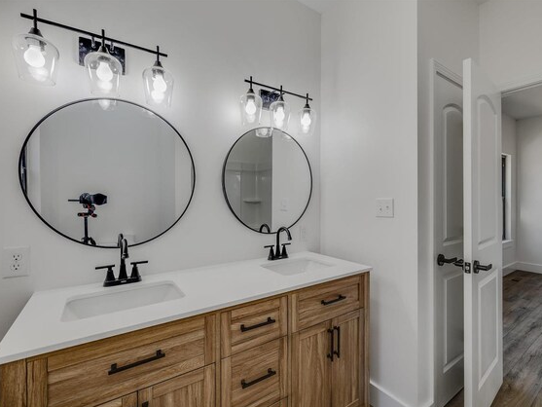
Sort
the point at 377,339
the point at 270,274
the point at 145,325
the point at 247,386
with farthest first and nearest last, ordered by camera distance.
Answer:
the point at 377,339 > the point at 270,274 > the point at 247,386 > the point at 145,325

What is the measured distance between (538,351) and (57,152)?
3.76m

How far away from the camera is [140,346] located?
0.92 metres

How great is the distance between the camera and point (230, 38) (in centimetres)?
174

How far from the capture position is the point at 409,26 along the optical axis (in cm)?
158

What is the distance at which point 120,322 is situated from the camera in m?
0.91

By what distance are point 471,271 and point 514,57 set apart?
1613mm

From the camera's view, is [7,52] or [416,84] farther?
[416,84]

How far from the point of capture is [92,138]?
1336mm

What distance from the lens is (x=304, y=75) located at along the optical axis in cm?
209

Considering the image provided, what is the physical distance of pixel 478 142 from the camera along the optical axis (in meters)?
1.53

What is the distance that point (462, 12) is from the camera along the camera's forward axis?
75.9 inches

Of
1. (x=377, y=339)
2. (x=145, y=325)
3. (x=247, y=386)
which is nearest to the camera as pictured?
(x=145, y=325)

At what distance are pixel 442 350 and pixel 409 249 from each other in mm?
761

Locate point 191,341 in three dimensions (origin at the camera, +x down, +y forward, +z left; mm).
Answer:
(507, 1012, 294)

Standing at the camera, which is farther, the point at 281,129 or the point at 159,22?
the point at 281,129

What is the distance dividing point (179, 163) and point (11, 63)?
0.79 m

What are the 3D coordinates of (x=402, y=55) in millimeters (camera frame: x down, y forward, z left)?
(-878, 1613, -783)

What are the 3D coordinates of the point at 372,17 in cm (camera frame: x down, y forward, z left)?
(-123, 178, -67)

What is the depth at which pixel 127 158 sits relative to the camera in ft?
4.66

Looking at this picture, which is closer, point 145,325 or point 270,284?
point 145,325

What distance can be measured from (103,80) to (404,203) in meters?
1.69

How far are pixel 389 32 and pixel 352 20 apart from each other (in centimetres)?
36
